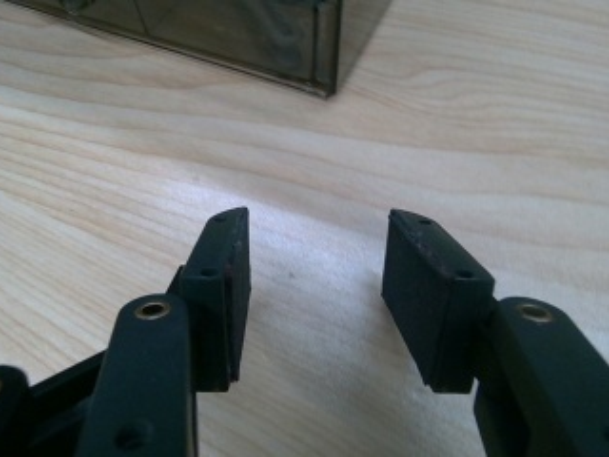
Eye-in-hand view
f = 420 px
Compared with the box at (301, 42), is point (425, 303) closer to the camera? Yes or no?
Yes
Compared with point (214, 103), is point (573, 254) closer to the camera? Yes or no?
Yes
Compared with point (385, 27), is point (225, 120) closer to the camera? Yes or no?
Yes
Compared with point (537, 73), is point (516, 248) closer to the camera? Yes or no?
Yes
